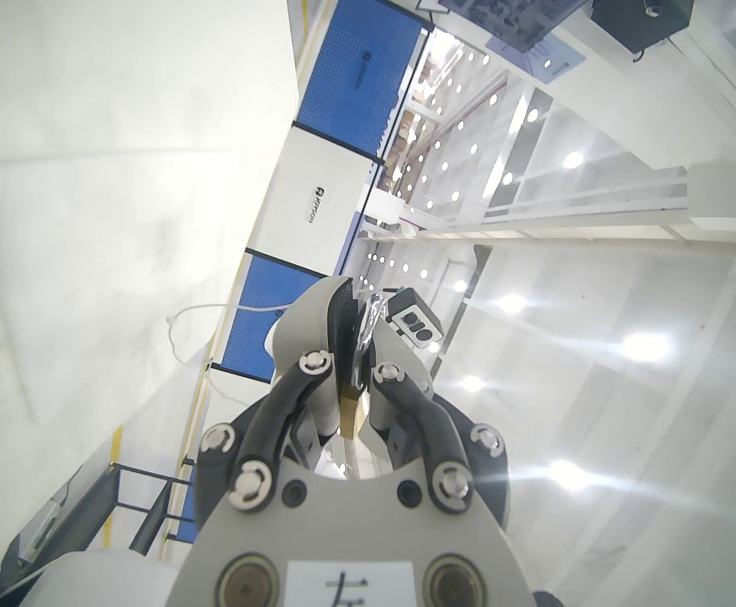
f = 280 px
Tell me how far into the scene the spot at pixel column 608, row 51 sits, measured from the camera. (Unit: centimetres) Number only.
208.9
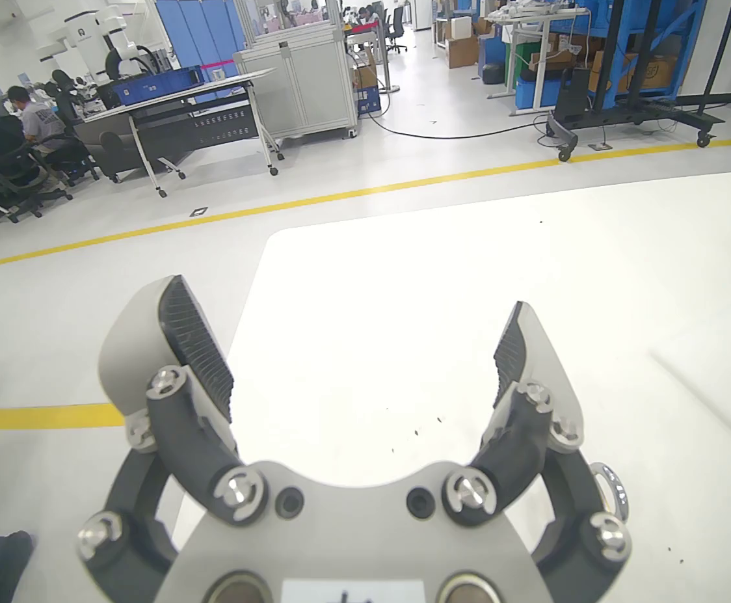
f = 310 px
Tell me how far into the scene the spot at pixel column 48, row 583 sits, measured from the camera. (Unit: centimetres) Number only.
74.3
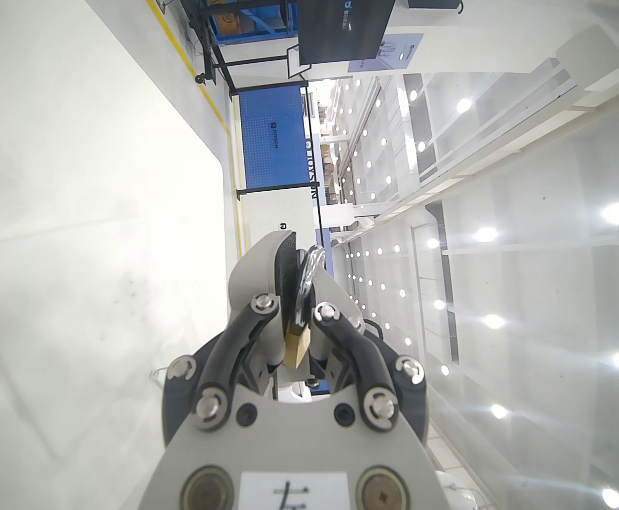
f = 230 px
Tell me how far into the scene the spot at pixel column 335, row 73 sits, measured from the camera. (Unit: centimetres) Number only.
288.9
